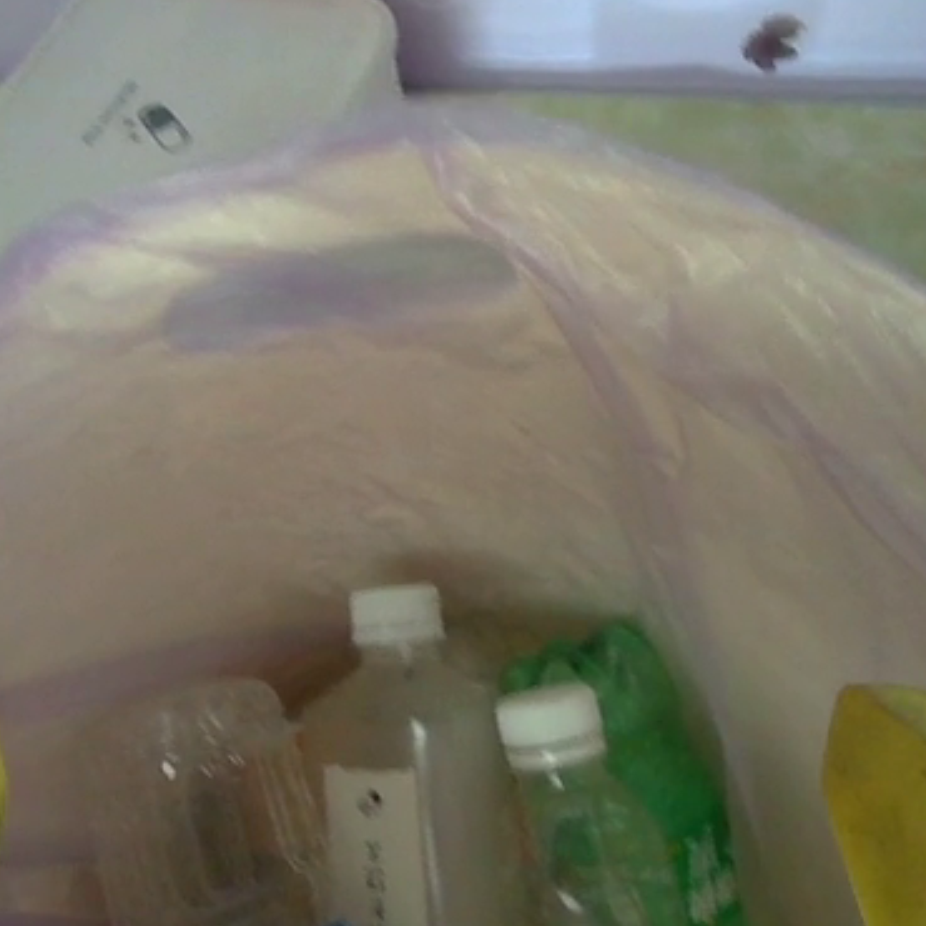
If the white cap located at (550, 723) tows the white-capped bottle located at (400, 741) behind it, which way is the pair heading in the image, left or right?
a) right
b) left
a

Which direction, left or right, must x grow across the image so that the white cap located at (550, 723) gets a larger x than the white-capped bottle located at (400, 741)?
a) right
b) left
a

